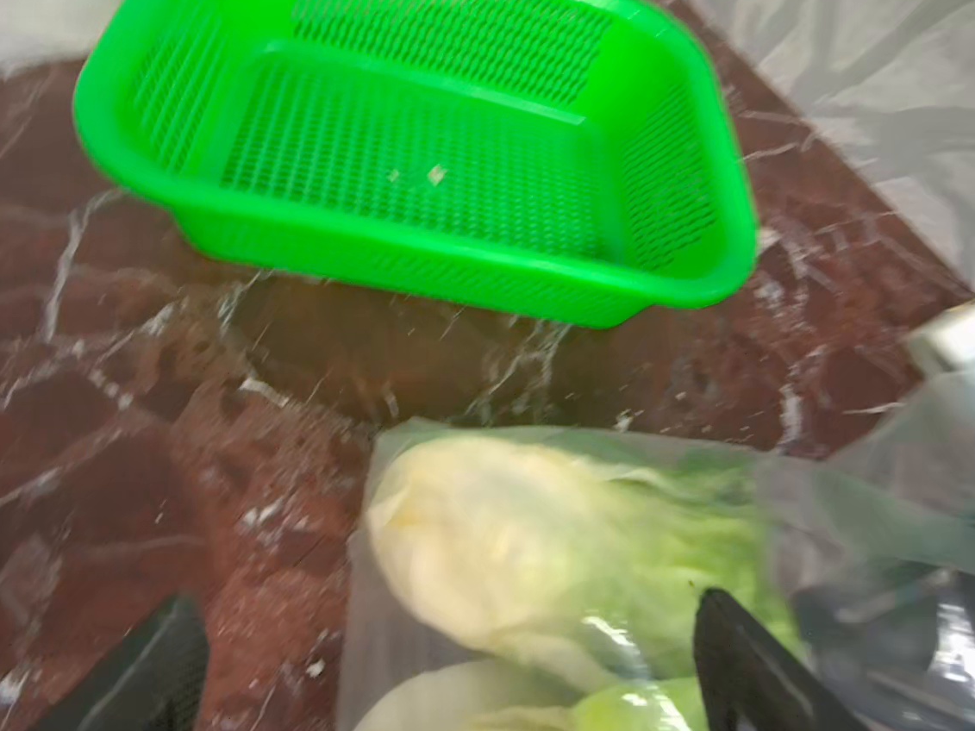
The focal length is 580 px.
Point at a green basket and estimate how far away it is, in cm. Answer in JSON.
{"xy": [387, 109], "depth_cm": 45.8}
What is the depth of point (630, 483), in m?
0.24
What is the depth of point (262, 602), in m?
0.28
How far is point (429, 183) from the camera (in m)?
0.43
